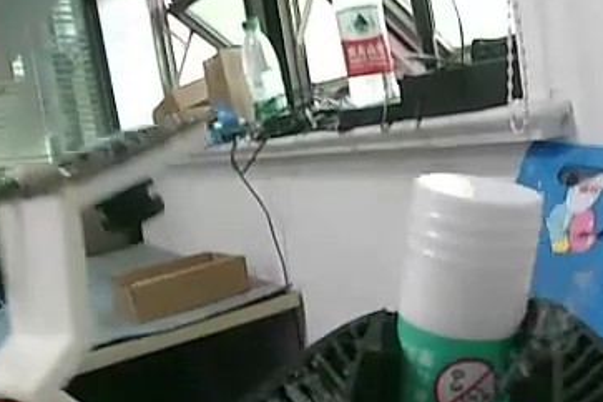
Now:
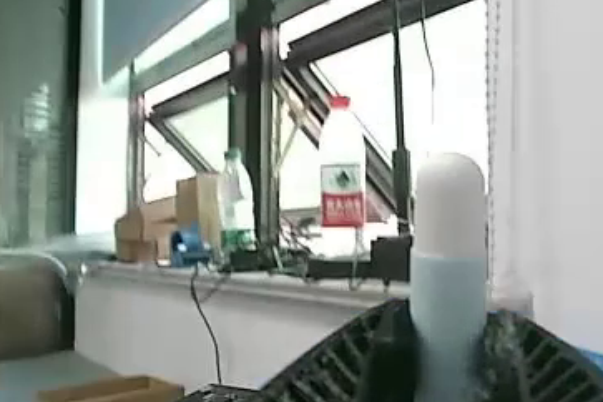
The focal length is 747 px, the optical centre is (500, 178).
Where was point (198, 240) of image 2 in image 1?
[233, 116]
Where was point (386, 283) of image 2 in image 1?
[418, 119]
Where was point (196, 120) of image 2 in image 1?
[215, 3]
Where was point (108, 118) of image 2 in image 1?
[130, 14]
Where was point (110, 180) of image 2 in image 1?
[144, 75]
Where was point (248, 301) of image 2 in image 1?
[289, 165]
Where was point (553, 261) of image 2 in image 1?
[588, 63]
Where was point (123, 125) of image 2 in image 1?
[146, 19]
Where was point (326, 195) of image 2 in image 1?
[346, 42]
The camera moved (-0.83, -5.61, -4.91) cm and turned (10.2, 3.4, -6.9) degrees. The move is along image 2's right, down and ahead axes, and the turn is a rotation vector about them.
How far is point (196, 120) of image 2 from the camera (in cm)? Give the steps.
Same point in image 1: (215, 3)
Lens distortion: small
Corrected for the turn = (215, 3) rotated by (-10.2, -3.4, 6.9) degrees = (188, 101)
Parallax in y = 101 - 120 = -19 px
Pixels from centre = 101 - 178 = -77 px
Depth = (focal length * move down - pixels from centre * move ahead) / parallax = (747 * (-5.61) - (-77) * (-4.91)) / (-19) = (-4190.67 - 378.07) / (-19) = -4568.74 / (-19) = 240.5 cm
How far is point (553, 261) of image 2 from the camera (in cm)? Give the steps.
Same point in image 1: (588, 63)
Lens distortion: small
Corrected for the turn = (588, 63) rotated by (-10.2, -3.4, 6.9) degrees = (548, 205)
Parallax in y = 205 - 261 = -56 px
Pixels from centre = 205 - 178 = 27 px
Depth = (focal length * move down - pixels from centre * move ahead) / parallax = (747 * (-5.61) - 27 * (-4.91)) / (-56) = (-4190.67 - (-132.57)) / (-56) = -4058.1 / (-56) = 72.5 cm
